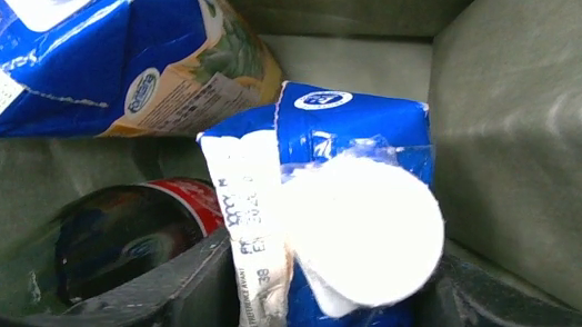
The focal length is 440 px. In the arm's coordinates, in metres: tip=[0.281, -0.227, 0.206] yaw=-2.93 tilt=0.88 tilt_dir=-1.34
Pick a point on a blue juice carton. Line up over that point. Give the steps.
Blue juice carton: pixel (117, 30)
Spot straight below the gripper: (324, 232)
Error right in the picture ≈ -0.058 m
Error up in the picture ≈ 0.060 m
Picture right, in the arm's axes = (cos(yaw), sin(yaw)) = (cos(-2.93), sin(-2.93)) = (-0.978, -0.210)
Picture up, in the arm's axes = (-sin(yaw), cos(yaw)) = (0.210, -0.978)
Move = error right × picture right + error up × picture up = -0.058 × (-0.978, -0.210) + 0.060 × (0.210, -0.978) = (0.069, -0.046) m
Target = tip + move = (0.281, -0.227) + (0.069, -0.046) = (0.350, -0.273) m
Distance to move = √(0.069² + (-0.046)²) = 0.083 m
Lined up before moving (within 0.02 m)? 0.083 ≥ 0.02, so no
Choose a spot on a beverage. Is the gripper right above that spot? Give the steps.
Beverage: pixel (354, 234)
Spot straight below the gripper: (324, 232)
Error right in the picture ≈ 0.010 m
Error up in the picture ≈ 0.006 m
Picture right, in the arm's axes = (cos(yaw), sin(yaw)) = (cos(-2.93), sin(-2.93)) = (-0.978, -0.210)
Picture up, in the arm's axes = (-sin(yaw), cos(yaw)) = (0.210, -0.978)
Move = error right × picture right + error up × picture up = 0.010 × (-0.978, -0.210) + 0.006 × (0.210, -0.978) = (-0.009, -0.008) m
Target = tip + move = (0.281, -0.227) + (-0.009, -0.008) = (0.272, -0.235) m
Distance to move = √((-0.009)² + (-0.008)²) = 0.012 m
Lined up (within 0.02 m)? 0.012 < 0.02, so yes
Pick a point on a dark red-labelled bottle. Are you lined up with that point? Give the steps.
Dark red-labelled bottle: pixel (128, 241)
Spot straight below the gripper: (324, 232)
Error right in the picture ≈ -0.068 m
Error up in the picture ≈ -0.004 m
Picture right, in the arm's axes = (cos(yaw), sin(yaw)) = (cos(-2.93), sin(-2.93)) = (-0.978, -0.210)
Picture up, in the arm's axes = (-sin(yaw), cos(yaw)) = (0.210, -0.978)
Move = error right × picture right + error up × picture up = -0.068 × (-0.978, -0.210) + (-0.004) × (0.210, -0.978) = (0.066, 0.018) m
Target = tip + move = (0.281, -0.227) + (0.066, 0.018) = (0.347, -0.209) m
Distance to move = √(0.066² + 0.018²) = 0.068 m
Lined up (within 0.02 m)? 0.068 ≥ 0.02, so no
